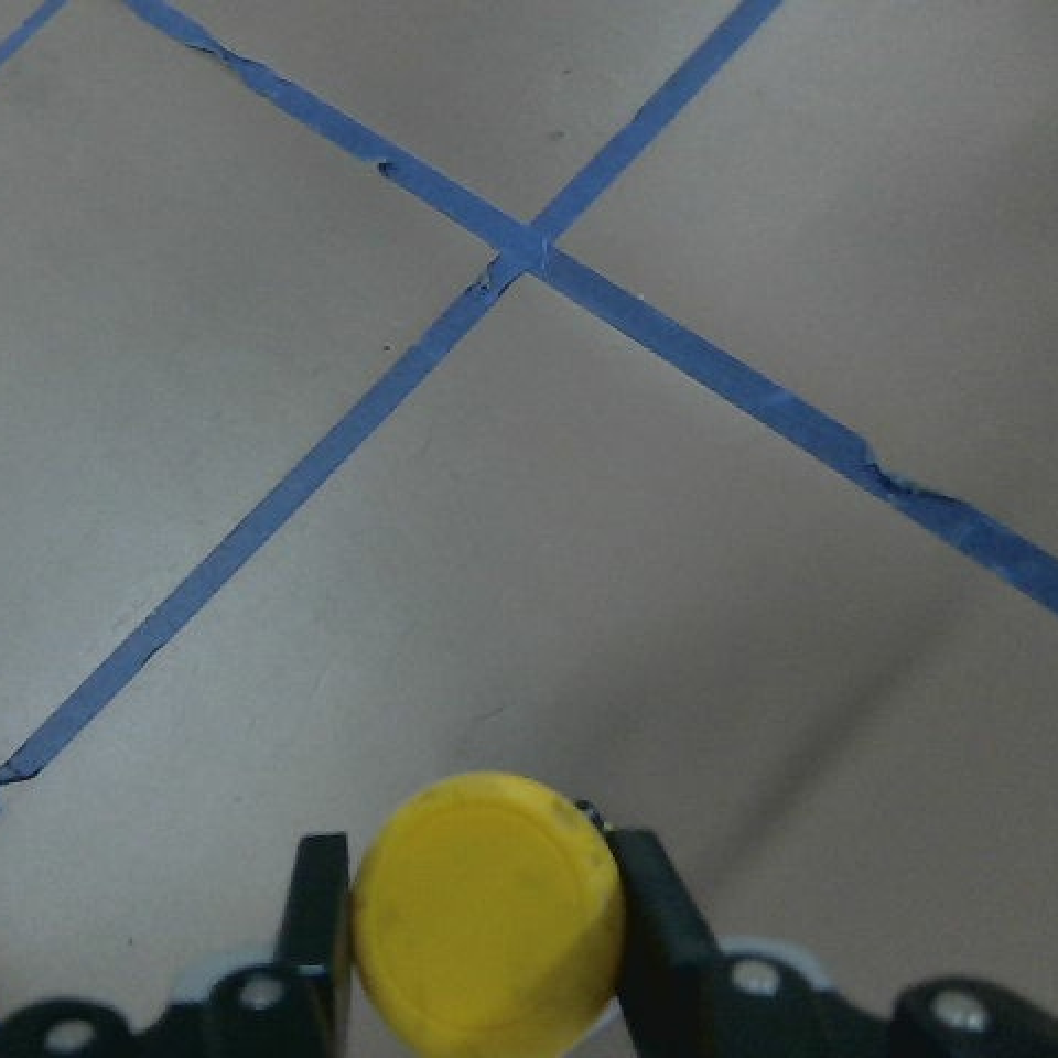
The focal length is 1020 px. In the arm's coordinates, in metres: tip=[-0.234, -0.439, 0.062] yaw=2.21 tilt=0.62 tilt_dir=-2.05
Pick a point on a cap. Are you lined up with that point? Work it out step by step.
Cap: at (492, 907)
Spot straight below the gripper: (478, 905)
Offset right in the image ≈ 0.007 m
Offset up in the image ≈ -0.002 m
Image right, in the arm's axes = (cos(yaw), sin(yaw)) = (cos(2.21), sin(2.21)) = (-0.597, 0.803)
Image up, in the arm's axes = (-sin(yaw), cos(yaw)) = (-0.803, -0.597)
Move = offset right × image right + offset up × image up = 0.007 × (-0.597, 0.803) + (-0.002) × (-0.803, -0.597) = (-0.003, 0.007) m
New position = tip + move = (-0.234, -0.439) + (-0.003, 0.007) = (-0.237, -0.432) m
Distance to move = √((-0.003)² + 0.007²) = 0.008 m
Lined up (within 0.02 m)? 0.008 < 0.02, so yes
